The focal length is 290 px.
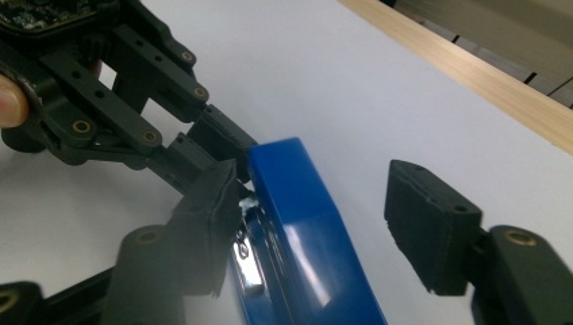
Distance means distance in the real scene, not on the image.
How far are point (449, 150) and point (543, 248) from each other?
6.21 inches

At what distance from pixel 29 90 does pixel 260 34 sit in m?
0.231

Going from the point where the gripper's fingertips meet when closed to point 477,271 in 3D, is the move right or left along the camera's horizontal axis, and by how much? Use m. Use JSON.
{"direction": "right", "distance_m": 0.034}

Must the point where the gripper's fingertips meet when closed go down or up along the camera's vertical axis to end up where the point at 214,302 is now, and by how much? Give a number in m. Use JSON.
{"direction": "down", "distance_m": 0.057}

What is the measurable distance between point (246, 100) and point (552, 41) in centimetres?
125.7

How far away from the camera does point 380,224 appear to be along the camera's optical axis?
0.162 m

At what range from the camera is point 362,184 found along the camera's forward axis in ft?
0.585

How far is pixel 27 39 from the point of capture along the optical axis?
3.89 inches

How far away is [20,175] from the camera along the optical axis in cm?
16.7

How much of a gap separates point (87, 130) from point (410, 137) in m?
0.190

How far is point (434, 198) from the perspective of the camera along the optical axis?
0.073m

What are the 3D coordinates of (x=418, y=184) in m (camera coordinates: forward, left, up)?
(0.080, -0.036, -0.006)

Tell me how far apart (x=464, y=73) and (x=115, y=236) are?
0.343 meters

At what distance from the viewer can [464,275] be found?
71 mm

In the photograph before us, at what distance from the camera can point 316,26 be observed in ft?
1.019

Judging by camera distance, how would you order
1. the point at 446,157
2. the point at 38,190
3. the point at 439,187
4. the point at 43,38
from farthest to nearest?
the point at 446,157
the point at 38,190
the point at 43,38
the point at 439,187

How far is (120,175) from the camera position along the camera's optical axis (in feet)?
0.563

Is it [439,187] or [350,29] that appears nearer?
[439,187]

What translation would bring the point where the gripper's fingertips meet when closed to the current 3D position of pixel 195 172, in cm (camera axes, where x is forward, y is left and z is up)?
(0.5, 4.5, 0.2)

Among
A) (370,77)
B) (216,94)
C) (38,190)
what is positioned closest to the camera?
(38,190)

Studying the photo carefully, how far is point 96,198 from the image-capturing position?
0.161 meters

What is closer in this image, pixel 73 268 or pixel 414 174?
pixel 414 174

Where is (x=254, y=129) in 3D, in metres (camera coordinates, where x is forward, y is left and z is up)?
(0.204, 0.022, 0.023)

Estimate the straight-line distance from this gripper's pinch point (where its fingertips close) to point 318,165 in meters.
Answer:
0.075

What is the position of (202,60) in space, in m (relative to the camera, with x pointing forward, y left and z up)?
(0.257, 0.074, 0.089)

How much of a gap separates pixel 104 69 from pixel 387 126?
22.8 cm

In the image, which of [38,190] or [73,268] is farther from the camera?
[38,190]
